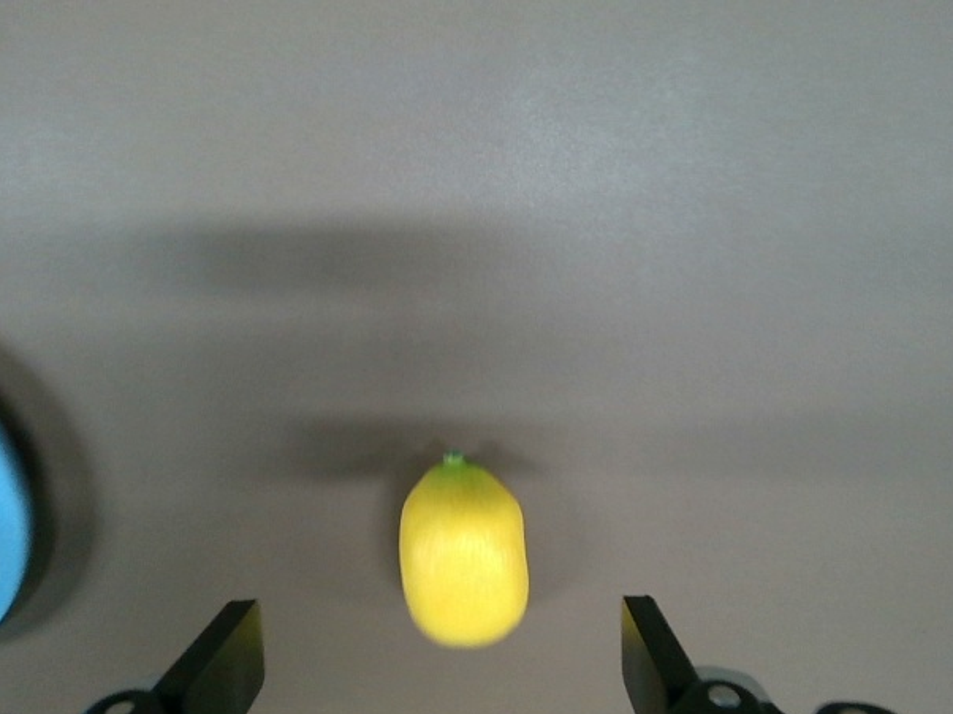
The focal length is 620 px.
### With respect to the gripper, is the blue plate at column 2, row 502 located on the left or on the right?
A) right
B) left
B) left

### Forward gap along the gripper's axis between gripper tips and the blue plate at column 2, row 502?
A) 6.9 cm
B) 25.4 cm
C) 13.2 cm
C) 13.2 cm

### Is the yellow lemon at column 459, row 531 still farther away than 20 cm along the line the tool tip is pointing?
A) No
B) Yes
A) No

